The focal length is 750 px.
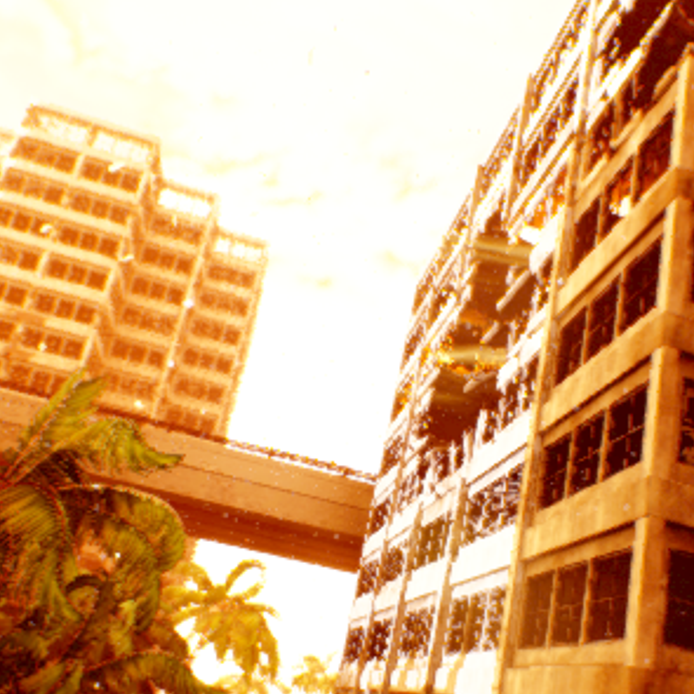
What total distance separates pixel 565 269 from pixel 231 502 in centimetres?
2429

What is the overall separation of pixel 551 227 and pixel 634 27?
6.30 metres

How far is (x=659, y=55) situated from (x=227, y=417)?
59.4 metres

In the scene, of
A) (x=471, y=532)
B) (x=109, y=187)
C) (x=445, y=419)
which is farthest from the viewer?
(x=109, y=187)

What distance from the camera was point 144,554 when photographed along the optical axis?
12937 millimetres

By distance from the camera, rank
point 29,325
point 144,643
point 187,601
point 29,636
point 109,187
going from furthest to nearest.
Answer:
point 109,187
point 29,325
point 187,601
point 144,643
point 29,636

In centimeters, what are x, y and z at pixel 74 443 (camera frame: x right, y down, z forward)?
(-411, 155, 1153)

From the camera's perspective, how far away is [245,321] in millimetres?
72471

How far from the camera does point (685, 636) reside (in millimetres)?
20771

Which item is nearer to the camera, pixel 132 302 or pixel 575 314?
pixel 575 314

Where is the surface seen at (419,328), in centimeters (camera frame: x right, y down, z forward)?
(369, -61, 3800)

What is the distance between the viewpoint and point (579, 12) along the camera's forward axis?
25.1 m

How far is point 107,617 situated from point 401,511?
777 inches

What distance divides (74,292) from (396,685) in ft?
150

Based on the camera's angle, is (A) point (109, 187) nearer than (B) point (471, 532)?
No

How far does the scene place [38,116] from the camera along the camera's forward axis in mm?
66994

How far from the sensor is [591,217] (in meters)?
20.0

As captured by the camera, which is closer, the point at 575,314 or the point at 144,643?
the point at 575,314

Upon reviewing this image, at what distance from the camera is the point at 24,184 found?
6515 centimetres

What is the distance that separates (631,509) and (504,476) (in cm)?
719

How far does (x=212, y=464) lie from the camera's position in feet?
126

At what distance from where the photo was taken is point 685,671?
10.5 m

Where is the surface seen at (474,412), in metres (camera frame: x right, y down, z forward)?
(5.57, 3.08, 32.53)
